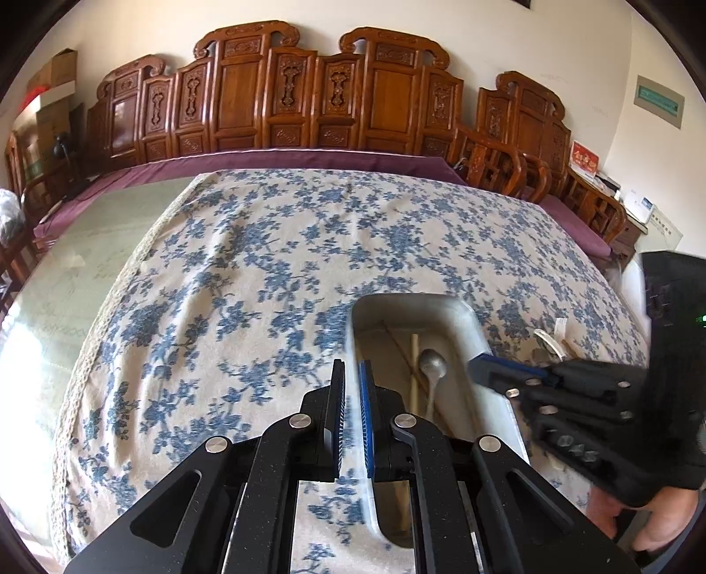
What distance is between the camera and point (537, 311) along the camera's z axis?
1.122 feet

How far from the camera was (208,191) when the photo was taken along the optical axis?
474mm

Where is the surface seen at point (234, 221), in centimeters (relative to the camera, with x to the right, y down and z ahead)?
(-19.3, -12.9, 40.0)

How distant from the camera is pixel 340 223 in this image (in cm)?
42.9

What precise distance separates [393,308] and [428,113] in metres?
1.222

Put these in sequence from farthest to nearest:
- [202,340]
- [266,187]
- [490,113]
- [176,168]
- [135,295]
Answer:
[490,113], [176,168], [266,187], [135,295], [202,340]

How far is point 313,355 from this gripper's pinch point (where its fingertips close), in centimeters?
13.6

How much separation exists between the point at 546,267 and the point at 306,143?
3.599 feet

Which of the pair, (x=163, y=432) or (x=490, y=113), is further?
(x=490, y=113)

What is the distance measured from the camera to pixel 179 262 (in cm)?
32.7

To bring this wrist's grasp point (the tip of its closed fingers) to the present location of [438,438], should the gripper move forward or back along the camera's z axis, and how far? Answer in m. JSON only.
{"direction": "back", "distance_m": 0.060}

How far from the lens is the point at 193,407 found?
203 mm

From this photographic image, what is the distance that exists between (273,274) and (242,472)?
287 mm

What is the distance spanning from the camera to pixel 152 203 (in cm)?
44.5

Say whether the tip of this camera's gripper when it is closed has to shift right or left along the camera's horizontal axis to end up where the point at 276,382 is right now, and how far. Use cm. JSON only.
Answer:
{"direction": "left", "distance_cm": 6.9}

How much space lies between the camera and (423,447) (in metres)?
0.067

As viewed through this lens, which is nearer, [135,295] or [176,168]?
[135,295]

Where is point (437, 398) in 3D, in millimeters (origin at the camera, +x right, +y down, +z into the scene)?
(81, 93, 239)

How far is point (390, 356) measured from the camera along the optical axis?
26.6 cm

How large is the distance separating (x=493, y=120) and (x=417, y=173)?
66.3 centimetres

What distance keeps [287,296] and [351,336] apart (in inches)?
4.94

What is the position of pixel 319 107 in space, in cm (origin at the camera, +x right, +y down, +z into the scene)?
(-15.0, -86.7, 99.4)

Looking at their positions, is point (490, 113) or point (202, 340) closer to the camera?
point (202, 340)

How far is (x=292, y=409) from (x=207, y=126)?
1.350 meters

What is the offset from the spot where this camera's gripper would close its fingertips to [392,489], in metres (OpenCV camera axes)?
(0.032, 0.117, 0.047)

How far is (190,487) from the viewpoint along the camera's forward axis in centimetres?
5.0

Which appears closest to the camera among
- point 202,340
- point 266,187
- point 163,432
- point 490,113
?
point 163,432
